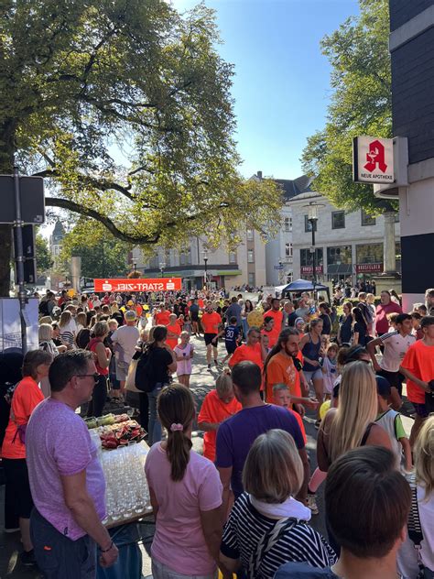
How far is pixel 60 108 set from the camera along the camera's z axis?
10.3 m

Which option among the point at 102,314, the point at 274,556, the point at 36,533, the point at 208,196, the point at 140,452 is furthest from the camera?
the point at 208,196

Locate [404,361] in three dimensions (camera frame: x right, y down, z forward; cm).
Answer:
(228, 87, 558)

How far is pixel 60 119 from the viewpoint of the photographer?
11383 millimetres

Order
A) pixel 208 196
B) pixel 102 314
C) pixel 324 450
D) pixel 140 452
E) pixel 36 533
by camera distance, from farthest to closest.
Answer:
1. pixel 208 196
2. pixel 102 314
3. pixel 140 452
4. pixel 324 450
5. pixel 36 533

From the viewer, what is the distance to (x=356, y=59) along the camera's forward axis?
76.5 ft

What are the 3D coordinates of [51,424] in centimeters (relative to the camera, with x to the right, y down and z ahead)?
(-89, 73, 246)

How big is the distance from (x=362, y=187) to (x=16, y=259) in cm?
2083

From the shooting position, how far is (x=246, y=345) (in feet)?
23.3

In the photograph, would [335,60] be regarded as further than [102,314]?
Yes

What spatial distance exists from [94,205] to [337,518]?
14295 millimetres

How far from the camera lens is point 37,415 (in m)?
2.58

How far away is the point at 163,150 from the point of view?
12.7 metres

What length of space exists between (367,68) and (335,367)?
20618 mm

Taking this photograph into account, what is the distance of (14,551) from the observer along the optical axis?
4.14 m

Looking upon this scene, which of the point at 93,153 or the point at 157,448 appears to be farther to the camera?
the point at 93,153

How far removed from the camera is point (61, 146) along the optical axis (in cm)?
1248

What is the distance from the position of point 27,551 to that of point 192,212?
11.5 meters

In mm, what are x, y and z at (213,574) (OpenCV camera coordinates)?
(-17, 1554, 2498)

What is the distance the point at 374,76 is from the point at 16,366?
23158 mm

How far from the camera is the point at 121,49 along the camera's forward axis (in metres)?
11.1

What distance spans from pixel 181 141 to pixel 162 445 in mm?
10846

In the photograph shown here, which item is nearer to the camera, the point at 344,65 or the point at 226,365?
the point at 226,365
